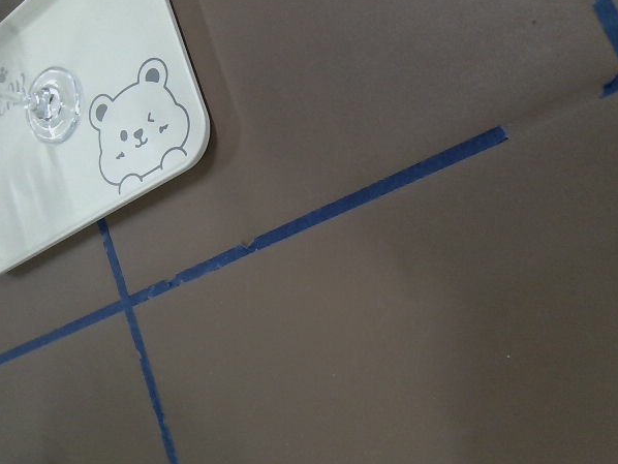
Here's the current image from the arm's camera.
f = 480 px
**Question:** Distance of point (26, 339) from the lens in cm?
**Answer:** 47.0

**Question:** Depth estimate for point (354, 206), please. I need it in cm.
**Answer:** 32.4

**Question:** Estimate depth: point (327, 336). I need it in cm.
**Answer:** 33.4

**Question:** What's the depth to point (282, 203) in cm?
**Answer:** 34.7

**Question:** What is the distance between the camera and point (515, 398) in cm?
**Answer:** 28.4

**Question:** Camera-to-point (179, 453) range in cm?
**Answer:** 39.1

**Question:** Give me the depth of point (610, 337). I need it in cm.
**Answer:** 26.3

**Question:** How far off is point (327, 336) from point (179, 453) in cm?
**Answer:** 16.8

